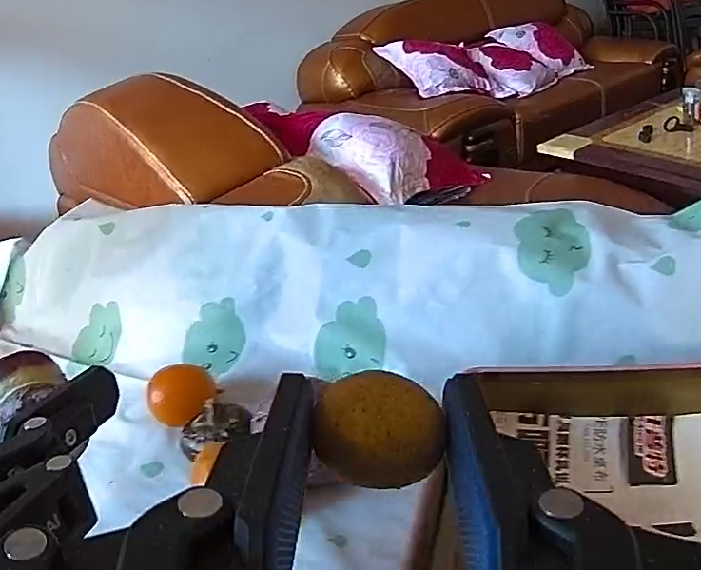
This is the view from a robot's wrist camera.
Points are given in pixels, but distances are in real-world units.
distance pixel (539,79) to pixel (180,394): 265 centimeters
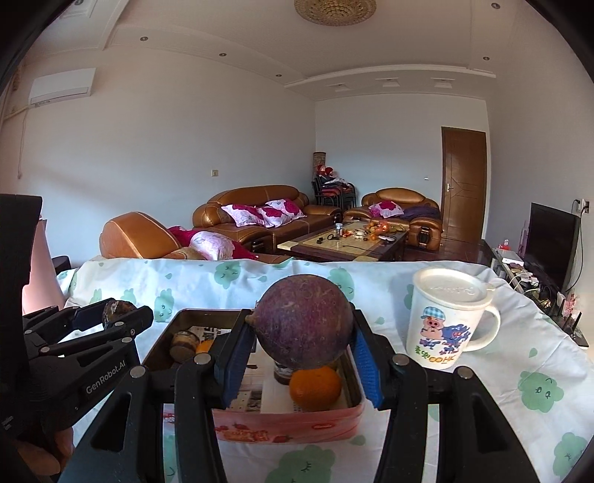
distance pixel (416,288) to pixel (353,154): 461 centimeters
